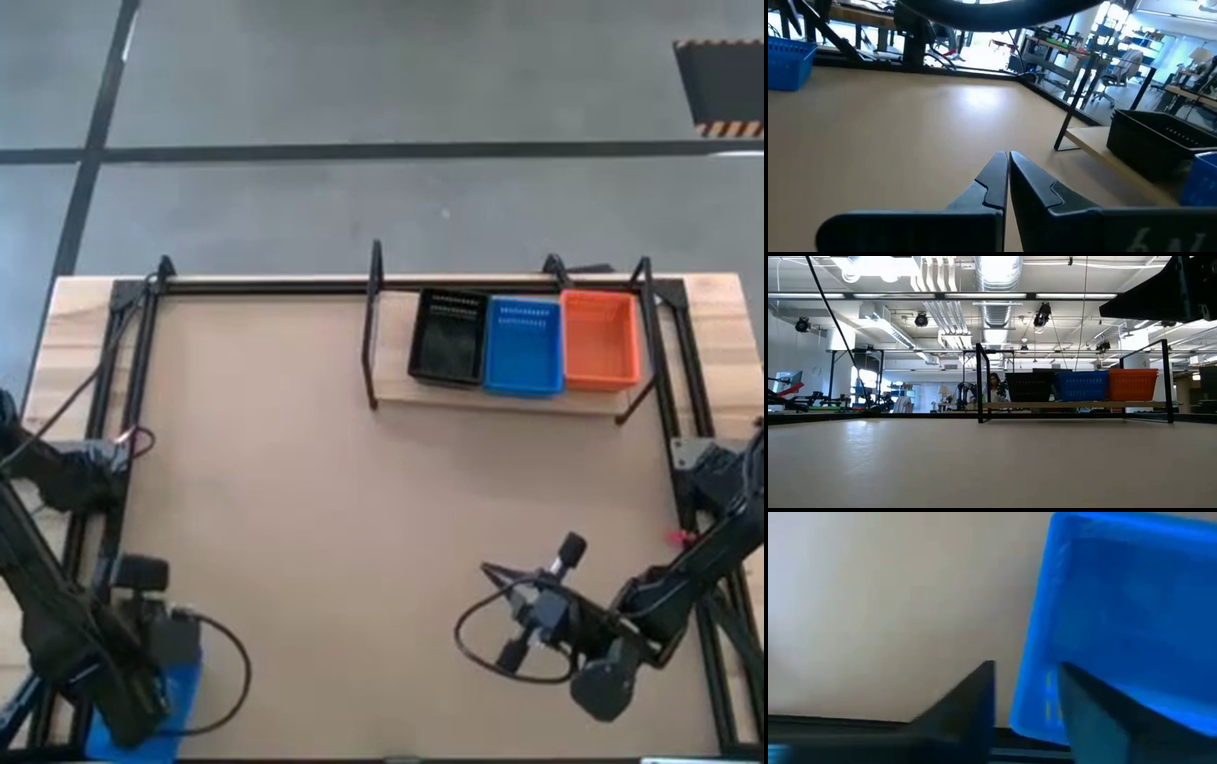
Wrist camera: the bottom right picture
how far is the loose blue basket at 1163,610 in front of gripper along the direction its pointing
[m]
Approximately 0.110 metres.
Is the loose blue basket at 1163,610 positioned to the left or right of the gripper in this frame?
Should be right.
